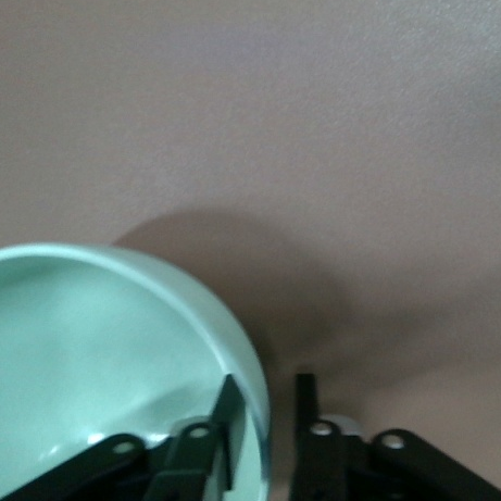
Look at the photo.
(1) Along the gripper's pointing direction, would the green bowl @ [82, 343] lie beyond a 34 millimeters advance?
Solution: No
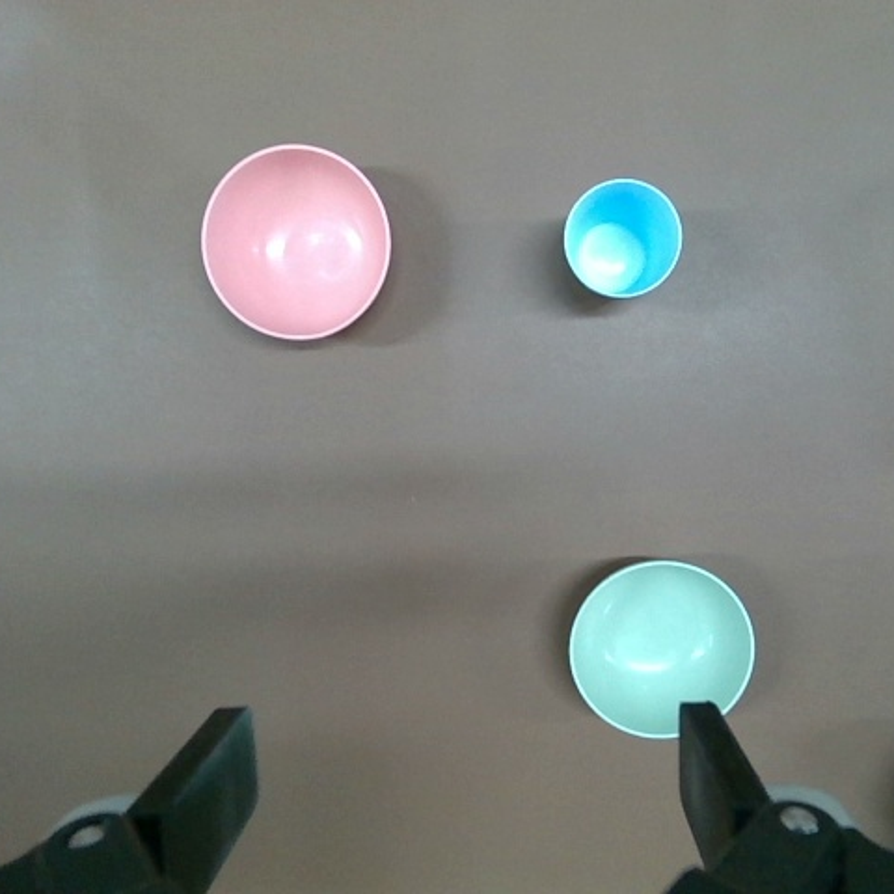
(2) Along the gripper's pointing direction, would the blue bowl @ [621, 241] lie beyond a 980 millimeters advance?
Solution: No
